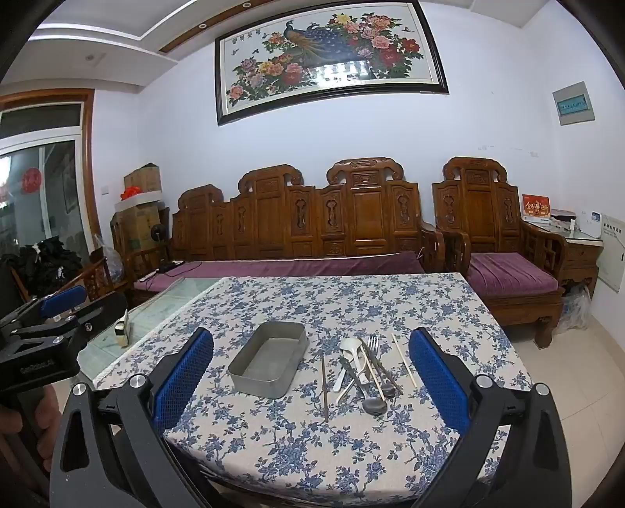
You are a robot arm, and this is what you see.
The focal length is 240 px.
the empty grey metal tray located at (241,381) to the metal spoon located at (374,404) dist ... 258 millimetres
the metal spoon located at (374,404) z-depth ... 369 millimetres
larger camera distance the table located at (351,461) or the point at (441,217) ... the point at (441,217)
Distance (the fork located at (374,343), the table located at (351,461)) ... 314 millimetres
the white spoon located at (348,347) depth ... 532 millimetres
less depth (the fork located at (374,343) vs the empty grey metal tray located at (241,381)) ... the empty grey metal tray
depth of the small bottle located at (123,333) ... 589 millimetres
the point at (256,262) camera depth ... 1710 millimetres
